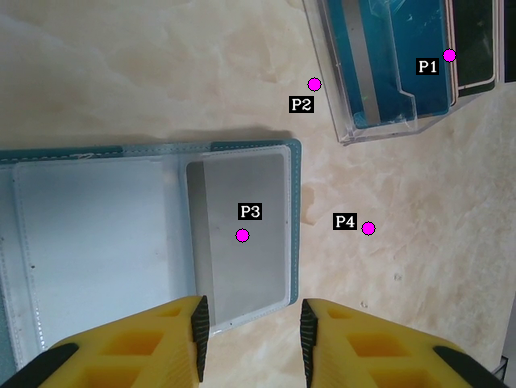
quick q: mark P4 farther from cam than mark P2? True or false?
True
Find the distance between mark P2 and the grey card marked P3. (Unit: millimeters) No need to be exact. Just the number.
104
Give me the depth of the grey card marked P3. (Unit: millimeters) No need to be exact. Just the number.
162
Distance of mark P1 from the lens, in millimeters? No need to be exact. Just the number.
171
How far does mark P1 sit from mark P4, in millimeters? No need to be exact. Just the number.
132
